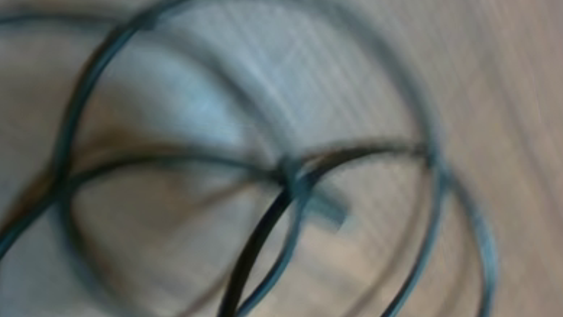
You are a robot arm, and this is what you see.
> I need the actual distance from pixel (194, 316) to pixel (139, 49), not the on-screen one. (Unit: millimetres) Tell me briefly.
Just about 95mm.
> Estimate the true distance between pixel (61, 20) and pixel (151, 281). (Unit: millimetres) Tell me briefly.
About 87mm, straight-line.
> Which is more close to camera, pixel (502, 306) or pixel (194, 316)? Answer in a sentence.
Pixel (194, 316) is closer.
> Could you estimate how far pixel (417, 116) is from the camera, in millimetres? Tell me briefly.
188mm from the camera.
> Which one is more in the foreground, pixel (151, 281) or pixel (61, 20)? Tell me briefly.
Going with pixel (61, 20).
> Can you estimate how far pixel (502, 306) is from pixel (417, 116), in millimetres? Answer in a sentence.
My estimate is 119mm.
